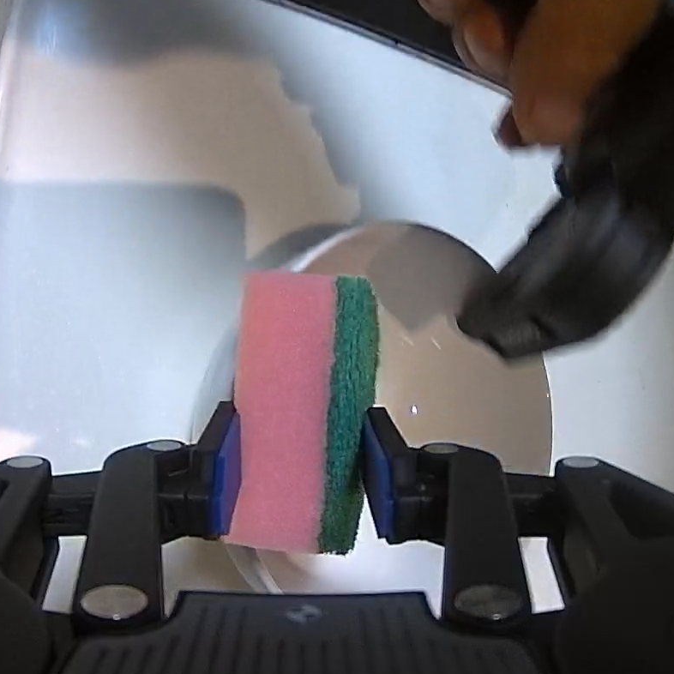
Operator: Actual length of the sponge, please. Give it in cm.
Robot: 6.0 centimetres
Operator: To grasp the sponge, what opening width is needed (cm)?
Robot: 2.7 centimetres
